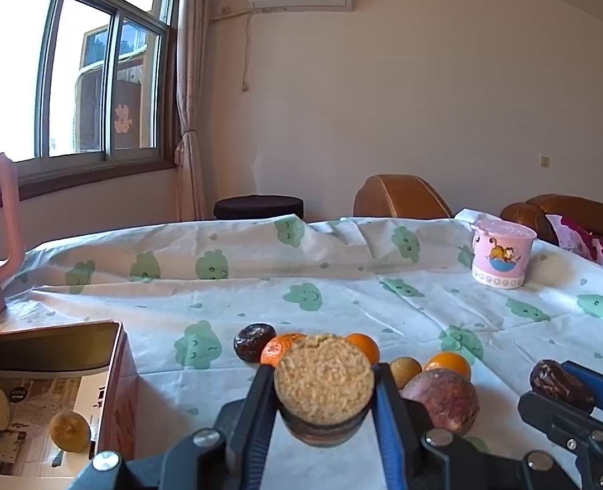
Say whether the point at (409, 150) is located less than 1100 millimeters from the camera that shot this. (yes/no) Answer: No.
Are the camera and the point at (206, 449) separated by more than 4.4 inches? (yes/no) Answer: No.
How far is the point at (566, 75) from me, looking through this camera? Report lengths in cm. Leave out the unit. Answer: 207.6
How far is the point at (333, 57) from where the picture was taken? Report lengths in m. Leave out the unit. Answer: 2.336
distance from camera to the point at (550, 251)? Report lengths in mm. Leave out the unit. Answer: 449
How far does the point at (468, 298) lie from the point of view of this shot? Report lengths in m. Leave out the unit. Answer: 0.391
